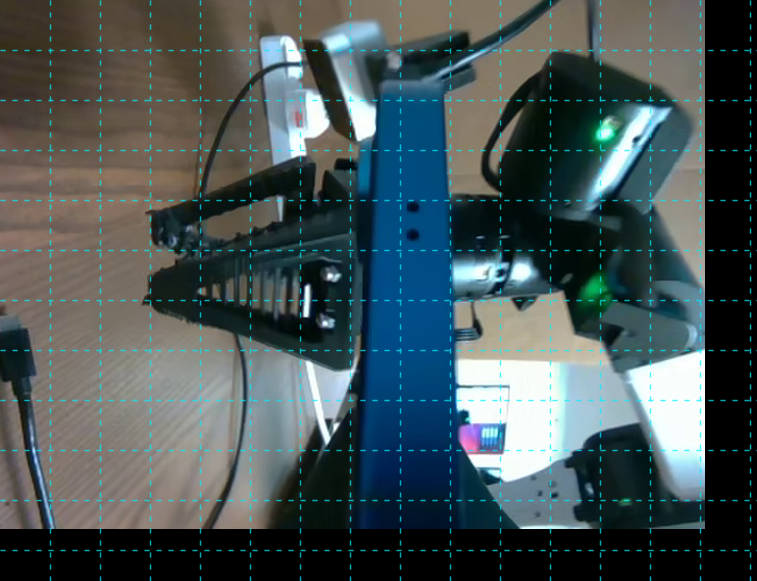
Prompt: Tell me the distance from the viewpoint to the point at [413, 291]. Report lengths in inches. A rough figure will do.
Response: Roughly 3 inches

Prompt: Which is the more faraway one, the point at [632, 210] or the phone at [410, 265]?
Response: The point at [632, 210]

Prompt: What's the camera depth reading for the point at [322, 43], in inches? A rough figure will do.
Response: Roughly 7 inches

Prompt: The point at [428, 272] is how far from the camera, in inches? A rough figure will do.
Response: Roughly 3 inches

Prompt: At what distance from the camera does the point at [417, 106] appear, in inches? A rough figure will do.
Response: Roughly 4 inches

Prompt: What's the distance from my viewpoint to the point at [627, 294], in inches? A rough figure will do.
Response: Roughly 9 inches

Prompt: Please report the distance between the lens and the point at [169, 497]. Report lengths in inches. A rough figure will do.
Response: Roughly 14 inches

